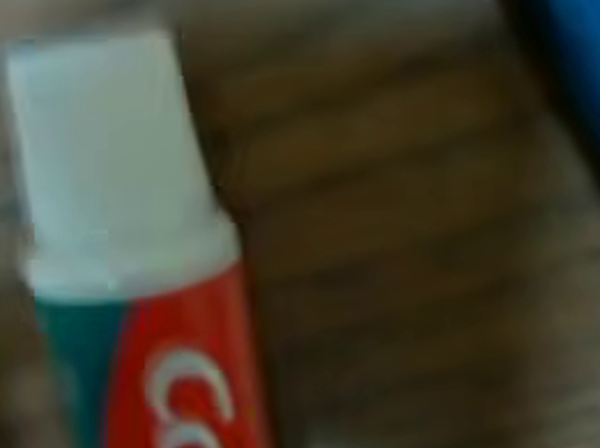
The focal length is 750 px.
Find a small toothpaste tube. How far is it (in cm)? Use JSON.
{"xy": [134, 281], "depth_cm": 7.1}
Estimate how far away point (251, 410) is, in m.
0.078
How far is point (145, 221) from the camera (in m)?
0.070
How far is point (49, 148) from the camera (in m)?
0.068
